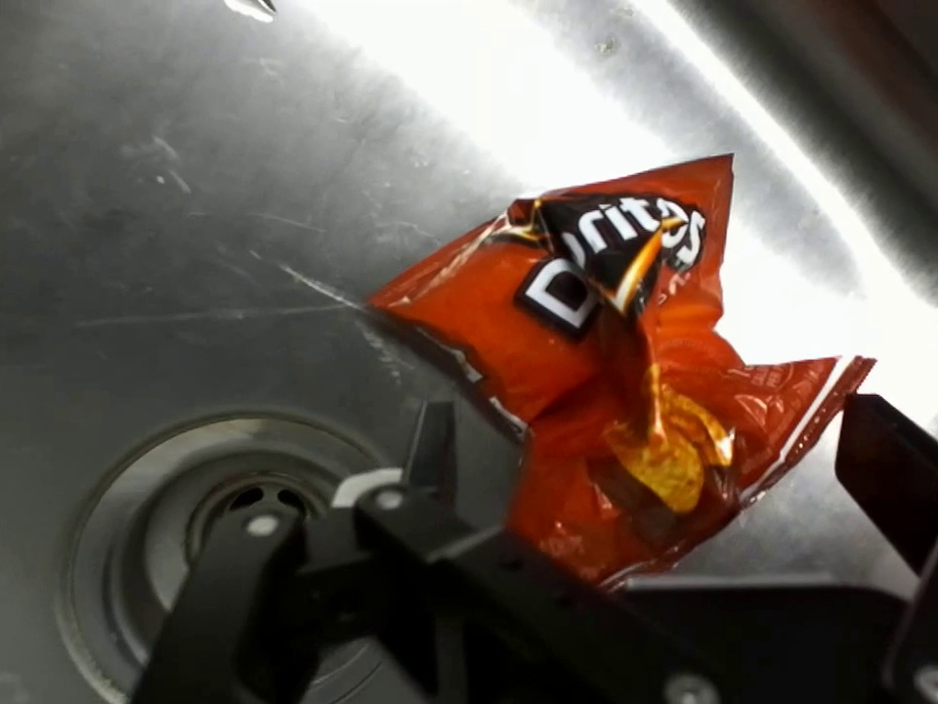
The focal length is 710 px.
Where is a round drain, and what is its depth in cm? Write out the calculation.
Location: (239, 462)
Opposite edges: (65, 636), (301, 422)
Size in the image = √((301 - 65)² + (636 - 422)²) = 319 px
True size ≈ 10.2 cm
Distance = focal length × true size / size in the image = 710 × 10.2 / 319 = 22.7 cm
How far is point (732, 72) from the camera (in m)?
0.251
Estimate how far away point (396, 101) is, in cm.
23.0
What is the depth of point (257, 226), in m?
0.227
